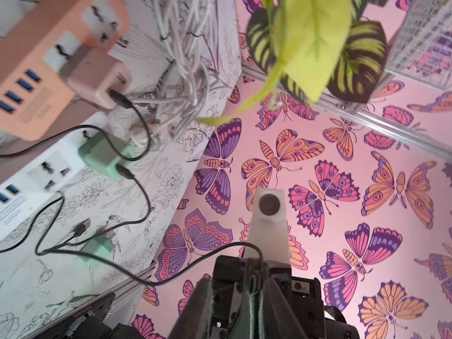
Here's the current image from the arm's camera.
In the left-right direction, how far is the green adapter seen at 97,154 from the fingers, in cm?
16.1 cm to the left
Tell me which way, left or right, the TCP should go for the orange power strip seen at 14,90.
left
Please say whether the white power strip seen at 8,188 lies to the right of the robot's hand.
no
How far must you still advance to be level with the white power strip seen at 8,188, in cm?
10.5 cm
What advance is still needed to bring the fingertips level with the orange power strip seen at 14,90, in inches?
4.6 in
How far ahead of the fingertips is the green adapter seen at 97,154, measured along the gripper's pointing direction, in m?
0.161 m
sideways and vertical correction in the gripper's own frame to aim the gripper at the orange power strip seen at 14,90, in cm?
18.1 cm to the left; 6.7 cm up
